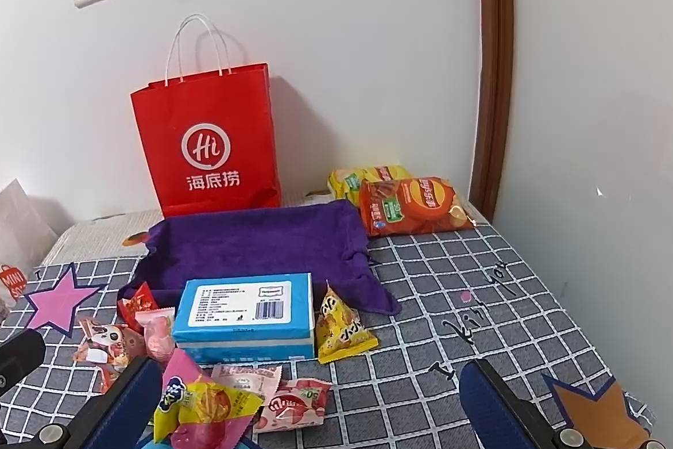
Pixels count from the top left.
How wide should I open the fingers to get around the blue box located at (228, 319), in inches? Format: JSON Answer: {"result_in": 3.9}
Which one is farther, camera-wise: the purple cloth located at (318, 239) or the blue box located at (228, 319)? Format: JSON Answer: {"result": "purple cloth"}
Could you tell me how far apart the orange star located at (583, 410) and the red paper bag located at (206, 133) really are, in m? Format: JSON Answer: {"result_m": 0.656}
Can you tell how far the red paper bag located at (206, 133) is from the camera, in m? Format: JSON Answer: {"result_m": 0.537}
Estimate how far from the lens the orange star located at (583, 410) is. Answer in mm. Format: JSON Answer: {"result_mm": 278}
